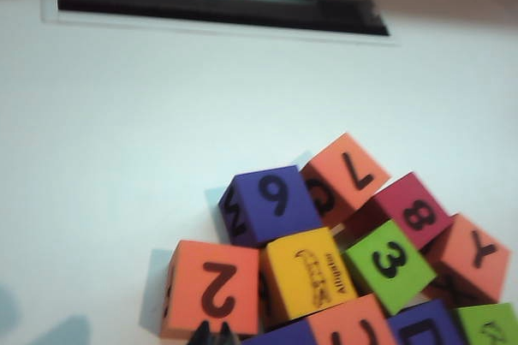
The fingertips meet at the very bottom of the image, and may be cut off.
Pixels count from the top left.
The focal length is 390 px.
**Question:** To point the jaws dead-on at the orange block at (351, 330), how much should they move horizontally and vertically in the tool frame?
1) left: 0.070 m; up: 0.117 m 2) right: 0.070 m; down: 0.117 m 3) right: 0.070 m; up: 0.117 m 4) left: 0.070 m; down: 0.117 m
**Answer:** 2

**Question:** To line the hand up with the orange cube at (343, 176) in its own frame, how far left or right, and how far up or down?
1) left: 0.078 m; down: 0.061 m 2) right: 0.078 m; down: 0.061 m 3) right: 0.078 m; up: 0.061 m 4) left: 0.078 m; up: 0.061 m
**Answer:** 2

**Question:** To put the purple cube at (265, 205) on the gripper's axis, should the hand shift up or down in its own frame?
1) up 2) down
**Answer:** 2

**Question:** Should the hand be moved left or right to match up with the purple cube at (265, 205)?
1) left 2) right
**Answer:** 2

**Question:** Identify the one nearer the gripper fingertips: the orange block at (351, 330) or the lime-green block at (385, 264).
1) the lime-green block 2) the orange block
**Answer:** 2

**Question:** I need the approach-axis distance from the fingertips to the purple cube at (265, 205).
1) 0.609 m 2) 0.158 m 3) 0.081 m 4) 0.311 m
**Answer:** 2

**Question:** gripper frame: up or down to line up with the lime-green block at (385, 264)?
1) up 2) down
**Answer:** 2

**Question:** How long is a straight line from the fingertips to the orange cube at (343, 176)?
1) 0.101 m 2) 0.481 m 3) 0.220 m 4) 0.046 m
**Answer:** 3

